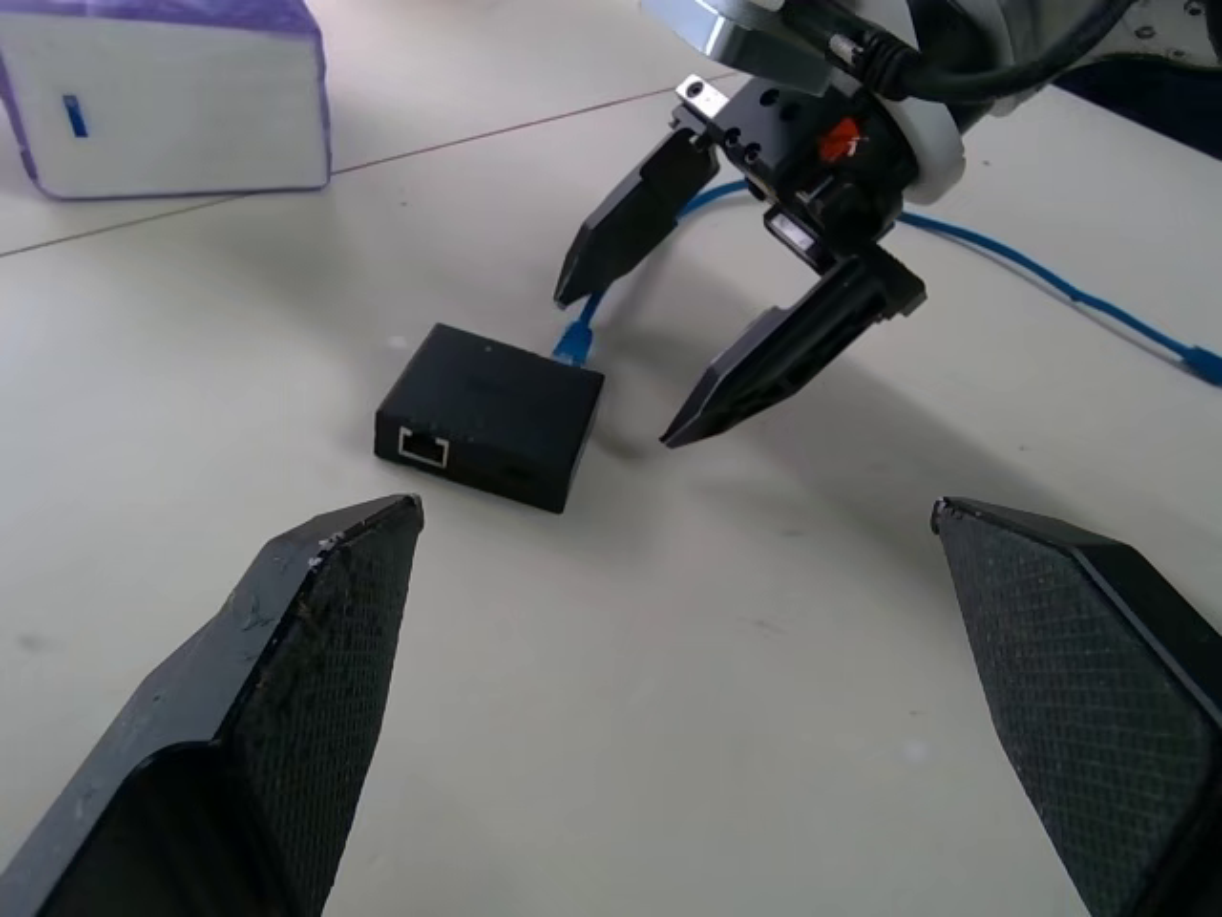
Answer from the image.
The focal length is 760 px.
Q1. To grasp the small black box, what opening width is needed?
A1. 5.4 centimeters

